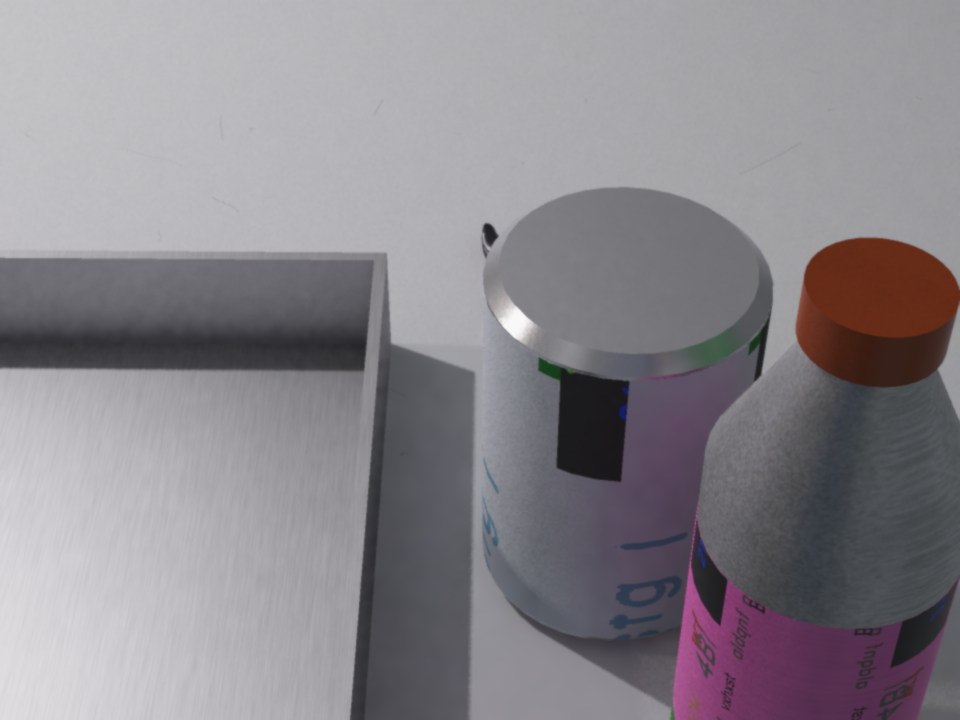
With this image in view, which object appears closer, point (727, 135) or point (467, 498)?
point (467, 498)

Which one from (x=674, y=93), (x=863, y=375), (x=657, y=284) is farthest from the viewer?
(x=674, y=93)

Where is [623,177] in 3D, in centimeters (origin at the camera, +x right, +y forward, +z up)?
(5.4, 63.8, 6.9)

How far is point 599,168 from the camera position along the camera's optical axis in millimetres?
642

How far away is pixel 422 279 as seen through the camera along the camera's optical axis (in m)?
0.59

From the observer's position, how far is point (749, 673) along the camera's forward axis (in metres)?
0.37

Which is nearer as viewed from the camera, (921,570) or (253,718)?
(921,570)

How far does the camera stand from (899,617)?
354 millimetres

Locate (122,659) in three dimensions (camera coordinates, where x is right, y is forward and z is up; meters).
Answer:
(-0.100, 0.470, -0.083)

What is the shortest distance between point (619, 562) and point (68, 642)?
6.18 inches

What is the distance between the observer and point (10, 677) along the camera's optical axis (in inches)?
18.33

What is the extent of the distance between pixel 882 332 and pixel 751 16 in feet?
1.41

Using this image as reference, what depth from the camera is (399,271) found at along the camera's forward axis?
0.60 metres

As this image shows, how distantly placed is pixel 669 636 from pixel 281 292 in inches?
6.72

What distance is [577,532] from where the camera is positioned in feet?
1.46

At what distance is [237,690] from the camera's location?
1.517ft

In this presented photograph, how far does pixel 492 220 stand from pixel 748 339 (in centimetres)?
21.9
